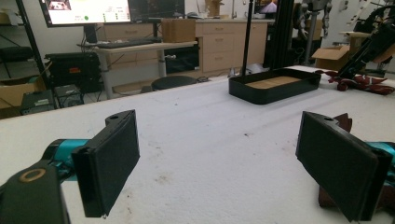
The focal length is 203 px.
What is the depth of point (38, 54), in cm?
202.7
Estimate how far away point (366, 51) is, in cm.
41.0
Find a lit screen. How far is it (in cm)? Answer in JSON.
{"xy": [86, 10], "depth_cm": 141.1}
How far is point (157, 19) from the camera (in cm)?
173.3
